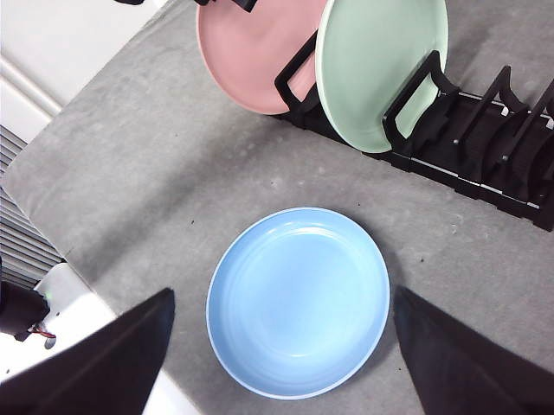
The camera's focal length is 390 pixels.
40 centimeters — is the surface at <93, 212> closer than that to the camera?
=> No
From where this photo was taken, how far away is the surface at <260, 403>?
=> Approx. 38.6 centimeters
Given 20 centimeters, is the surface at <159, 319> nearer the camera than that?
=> Yes
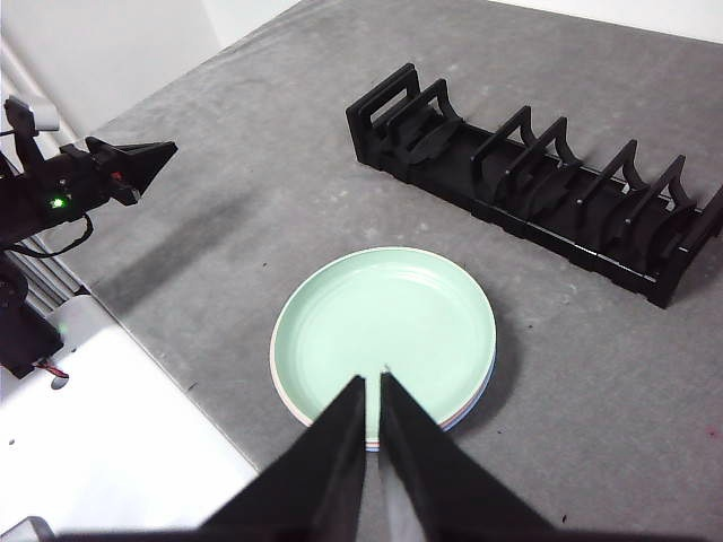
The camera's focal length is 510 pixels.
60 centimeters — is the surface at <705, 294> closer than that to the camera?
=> Yes
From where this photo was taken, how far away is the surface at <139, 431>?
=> Approx. 48.0 centimeters
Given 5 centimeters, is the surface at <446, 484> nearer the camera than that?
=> No
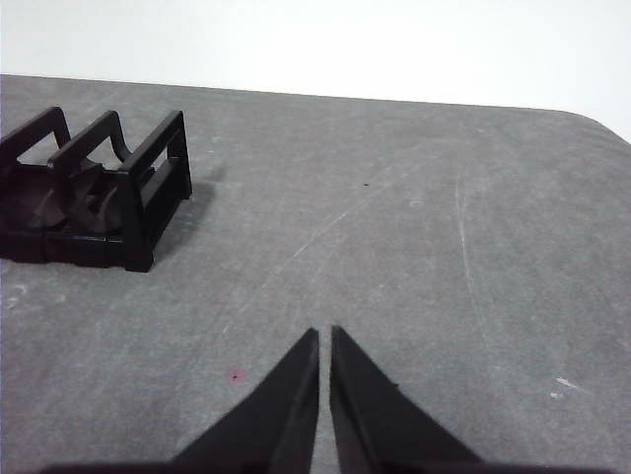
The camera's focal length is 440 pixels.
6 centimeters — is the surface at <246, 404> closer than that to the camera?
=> No
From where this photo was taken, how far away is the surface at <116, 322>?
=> Approx. 27.6 centimeters
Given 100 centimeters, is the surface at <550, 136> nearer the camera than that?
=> Yes
